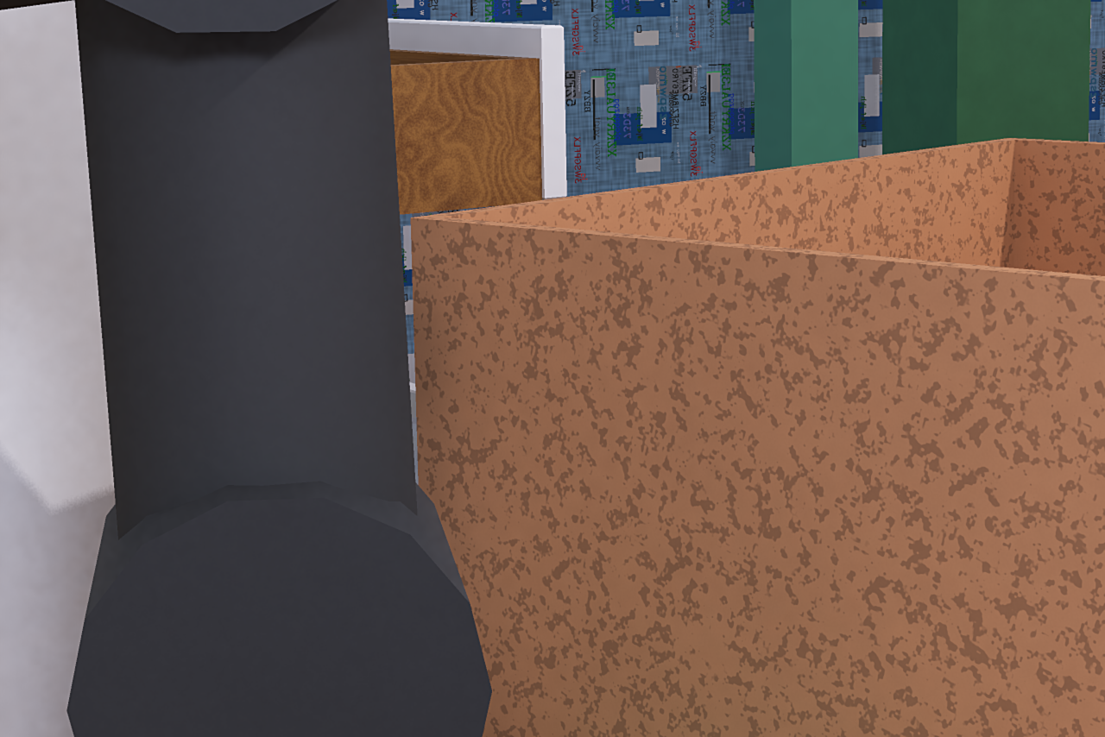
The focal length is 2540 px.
Query: I want the depth gap: how far behind the surface at (x=346, y=401) is the surface at (x=1007, y=519) in centimeters? Roughly is fine.
Result: 11 cm.
Query: Judging by depth only, is the surface at (x=497, y=537) nearer to the viewer than the surface at (x=281, y=450)?
Result: No.
Query: Estimate, in the real 3D scene, the distance from the surface at (x=346, y=401) to the surface at (x=239, y=241). Use centimeters. Roughly is fine.
Result: 5 cm.
